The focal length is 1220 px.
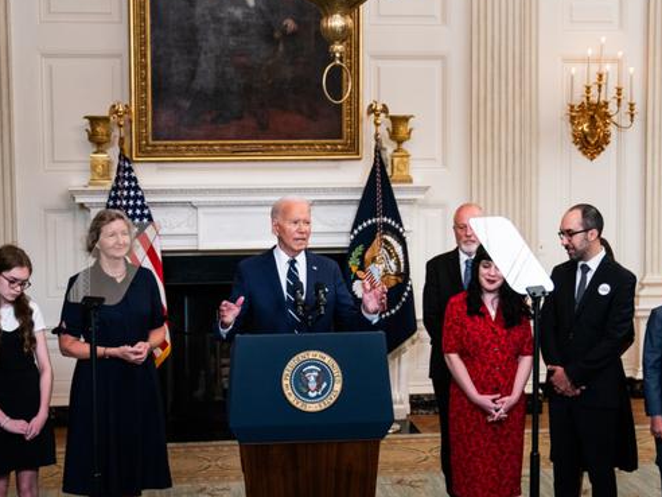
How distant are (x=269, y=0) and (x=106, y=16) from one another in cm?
108

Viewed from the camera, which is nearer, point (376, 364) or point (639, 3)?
point (376, 364)

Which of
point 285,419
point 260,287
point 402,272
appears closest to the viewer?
point 285,419

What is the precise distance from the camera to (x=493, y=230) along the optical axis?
4.30 metres

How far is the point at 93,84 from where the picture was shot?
8.06m

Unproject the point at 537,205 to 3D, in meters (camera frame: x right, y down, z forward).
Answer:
(1.44, -0.30, 8.47)

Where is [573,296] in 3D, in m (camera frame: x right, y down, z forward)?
(1.05, 0.21, 5.28)

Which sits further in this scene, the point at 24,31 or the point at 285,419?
the point at 24,31

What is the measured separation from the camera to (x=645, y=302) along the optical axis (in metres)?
8.64

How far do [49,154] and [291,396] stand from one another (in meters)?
4.33

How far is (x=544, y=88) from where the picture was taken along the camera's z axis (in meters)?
8.48

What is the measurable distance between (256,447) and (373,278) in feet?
4.82

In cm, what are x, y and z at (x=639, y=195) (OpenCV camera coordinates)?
(220, -37, 867)

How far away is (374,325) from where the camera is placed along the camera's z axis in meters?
5.16

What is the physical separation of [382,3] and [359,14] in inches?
7.3

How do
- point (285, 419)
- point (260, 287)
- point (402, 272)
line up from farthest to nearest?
point (402, 272)
point (260, 287)
point (285, 419)

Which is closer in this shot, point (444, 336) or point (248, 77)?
point (444, 336)

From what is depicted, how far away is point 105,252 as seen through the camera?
4815mm

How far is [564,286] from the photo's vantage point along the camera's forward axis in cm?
530

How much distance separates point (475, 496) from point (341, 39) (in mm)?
2106

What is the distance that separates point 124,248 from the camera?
15.9 feet

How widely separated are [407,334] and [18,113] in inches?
115

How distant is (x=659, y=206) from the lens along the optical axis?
28.3 ft
